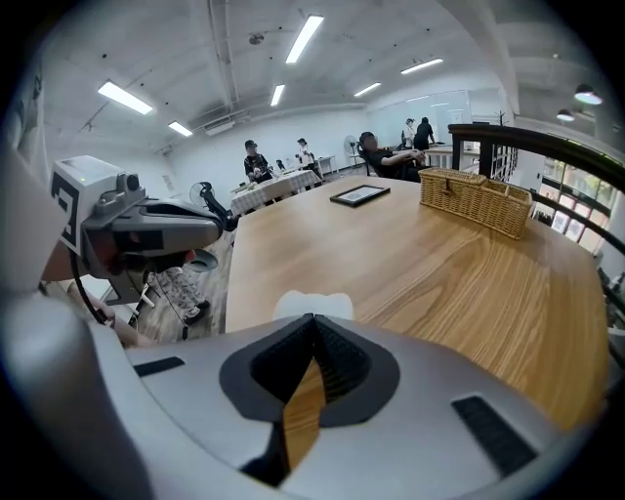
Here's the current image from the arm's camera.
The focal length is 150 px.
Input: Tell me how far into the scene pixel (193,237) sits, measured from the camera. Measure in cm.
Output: 11.4 cm
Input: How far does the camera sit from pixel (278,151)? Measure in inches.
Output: 193.9 in
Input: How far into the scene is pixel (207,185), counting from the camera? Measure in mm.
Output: 2016 mm
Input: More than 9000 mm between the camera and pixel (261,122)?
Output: no
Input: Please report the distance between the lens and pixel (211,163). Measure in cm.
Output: 423.5 cm
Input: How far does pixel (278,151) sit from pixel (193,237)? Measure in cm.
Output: 607.8 cm
